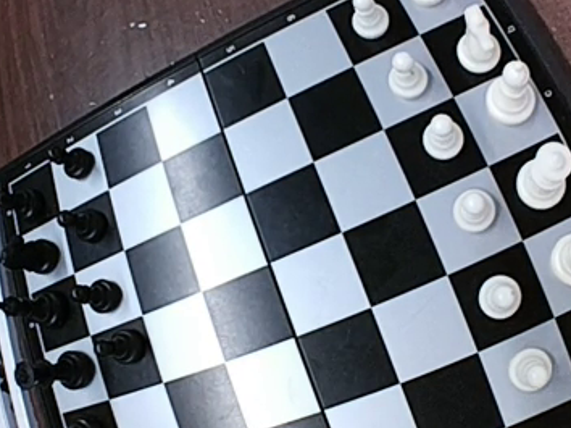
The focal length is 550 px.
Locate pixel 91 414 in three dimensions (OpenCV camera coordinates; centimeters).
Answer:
(-9.1, 9.5, 23.7)

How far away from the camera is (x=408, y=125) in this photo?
0.699 ft

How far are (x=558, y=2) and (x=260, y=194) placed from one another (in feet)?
0.531

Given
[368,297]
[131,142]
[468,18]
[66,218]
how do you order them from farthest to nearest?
[131,142] > [66,218] > [368,297] > [468,18]

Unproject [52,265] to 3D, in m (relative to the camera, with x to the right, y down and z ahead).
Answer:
(-0.115, 0.027, 0.254)

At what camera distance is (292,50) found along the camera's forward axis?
0.234m

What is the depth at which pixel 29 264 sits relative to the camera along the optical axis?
9.65 inches

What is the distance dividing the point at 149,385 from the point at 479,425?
139 mm

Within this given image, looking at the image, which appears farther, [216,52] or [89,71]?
[89,71]

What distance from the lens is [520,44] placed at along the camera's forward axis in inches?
8.00

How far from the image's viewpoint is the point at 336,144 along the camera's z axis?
22.1 cm

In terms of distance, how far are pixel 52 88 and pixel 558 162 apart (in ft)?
0.887

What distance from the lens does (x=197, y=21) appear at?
0.273m

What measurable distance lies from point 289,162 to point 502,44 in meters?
0.101

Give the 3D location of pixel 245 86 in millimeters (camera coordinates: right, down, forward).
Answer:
(-17, -57, 239)

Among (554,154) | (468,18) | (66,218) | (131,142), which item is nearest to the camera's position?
(554,154)

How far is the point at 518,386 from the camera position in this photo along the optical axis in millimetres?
182

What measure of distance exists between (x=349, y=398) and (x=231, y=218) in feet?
0.289

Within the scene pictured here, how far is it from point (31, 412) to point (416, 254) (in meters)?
0.224

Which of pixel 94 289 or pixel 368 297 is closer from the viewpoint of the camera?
pixel 368 297

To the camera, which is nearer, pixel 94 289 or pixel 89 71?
pixel 94 289

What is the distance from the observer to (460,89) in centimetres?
20.9

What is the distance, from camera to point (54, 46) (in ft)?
0.997
